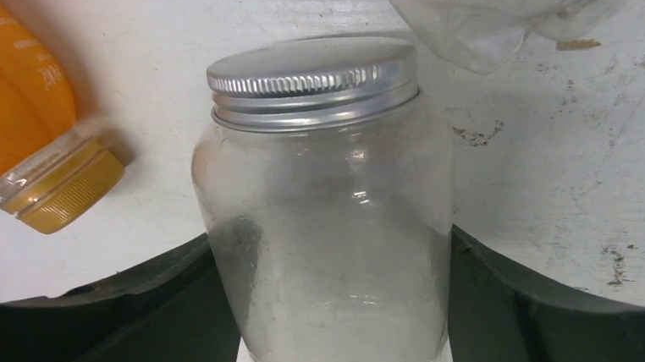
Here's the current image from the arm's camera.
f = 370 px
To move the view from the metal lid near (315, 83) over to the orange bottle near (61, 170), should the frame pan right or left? Left.
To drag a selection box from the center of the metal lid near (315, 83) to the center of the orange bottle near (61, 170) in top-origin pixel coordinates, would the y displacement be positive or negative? Positive.
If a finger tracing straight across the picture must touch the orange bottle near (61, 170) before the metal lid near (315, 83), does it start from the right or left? Left.
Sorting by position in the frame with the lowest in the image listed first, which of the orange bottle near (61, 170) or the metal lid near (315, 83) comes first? The orange bottle.
